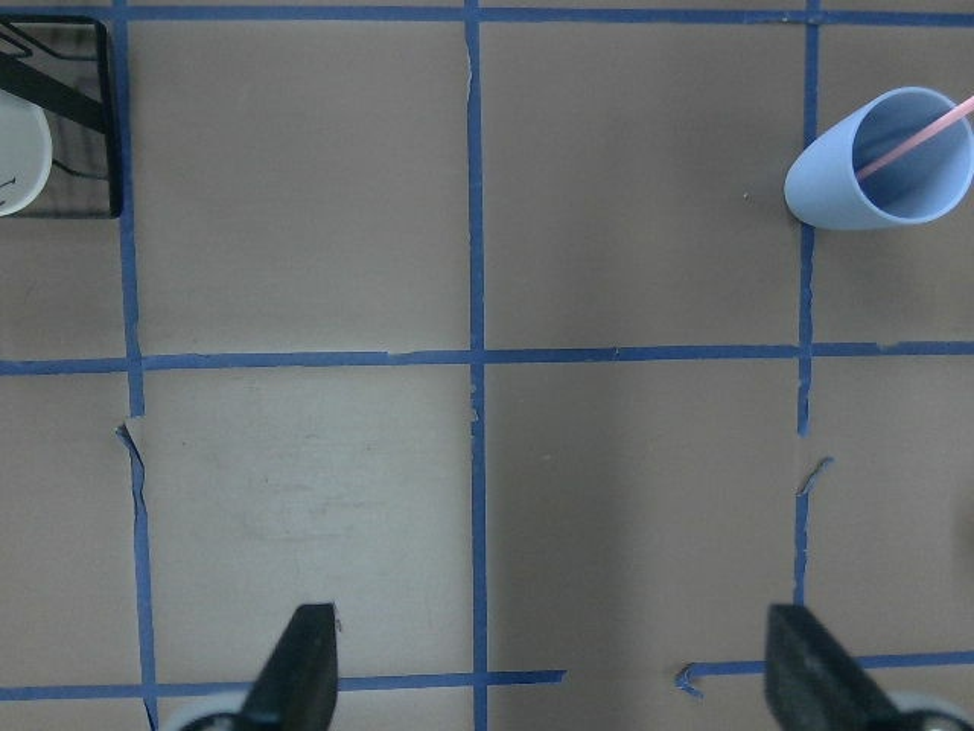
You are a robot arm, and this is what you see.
the cup located at (x=921, y=186) depth value (mm): 445
the cup located at (x=921, y=186) left/right from fingers (mm; positive means right): 260
